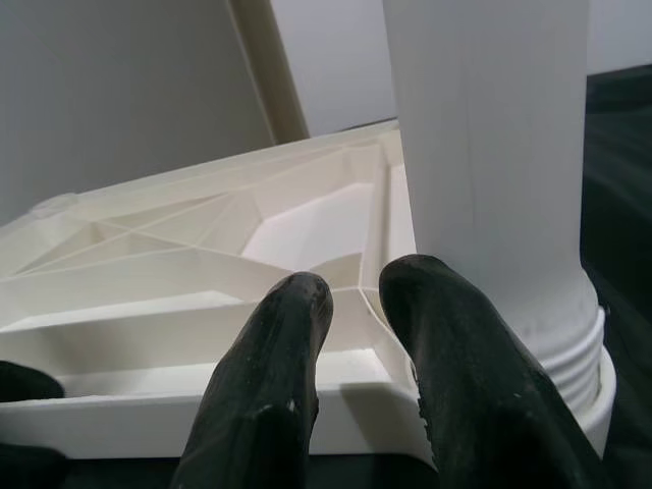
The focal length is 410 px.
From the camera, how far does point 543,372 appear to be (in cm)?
6.1

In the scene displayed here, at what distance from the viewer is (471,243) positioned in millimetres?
91

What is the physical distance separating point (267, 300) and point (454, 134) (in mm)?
49

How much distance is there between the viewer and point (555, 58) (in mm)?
70

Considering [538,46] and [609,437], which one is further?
[609,437]

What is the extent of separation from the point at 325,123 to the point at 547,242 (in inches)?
18.13

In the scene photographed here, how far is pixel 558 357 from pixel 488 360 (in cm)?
4.7

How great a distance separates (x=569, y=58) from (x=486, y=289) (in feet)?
0.162

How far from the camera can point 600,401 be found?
0.335ft

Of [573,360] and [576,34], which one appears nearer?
[576,34]

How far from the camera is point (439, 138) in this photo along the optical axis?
8.3 centimetres

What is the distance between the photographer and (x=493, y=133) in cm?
7.6

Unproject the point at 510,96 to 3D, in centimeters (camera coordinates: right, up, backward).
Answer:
(3.2, 2.5, -7.2)

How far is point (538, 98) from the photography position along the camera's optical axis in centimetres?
7.2

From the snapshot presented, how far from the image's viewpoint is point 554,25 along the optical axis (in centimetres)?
6.8

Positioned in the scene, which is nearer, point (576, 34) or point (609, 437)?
point (576, 34)

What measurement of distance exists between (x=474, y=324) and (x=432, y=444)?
0.022 meters

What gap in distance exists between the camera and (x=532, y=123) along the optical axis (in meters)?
0.074

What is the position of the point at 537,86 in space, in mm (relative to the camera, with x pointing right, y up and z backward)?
(36, 27, -71)

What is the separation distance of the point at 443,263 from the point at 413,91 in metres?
0.038

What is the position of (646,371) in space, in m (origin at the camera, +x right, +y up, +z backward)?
(0.087, -0.036, -0.112)
